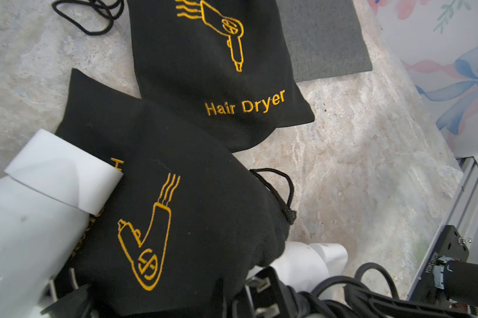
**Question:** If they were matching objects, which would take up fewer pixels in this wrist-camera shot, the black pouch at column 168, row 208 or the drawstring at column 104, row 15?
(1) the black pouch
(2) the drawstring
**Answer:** (2) the drawstring

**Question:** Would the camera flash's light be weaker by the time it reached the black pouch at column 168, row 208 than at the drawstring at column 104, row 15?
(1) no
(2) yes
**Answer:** (1) no

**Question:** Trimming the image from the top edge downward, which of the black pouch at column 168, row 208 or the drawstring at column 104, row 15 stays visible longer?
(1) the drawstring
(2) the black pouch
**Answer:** (2) the black pouch

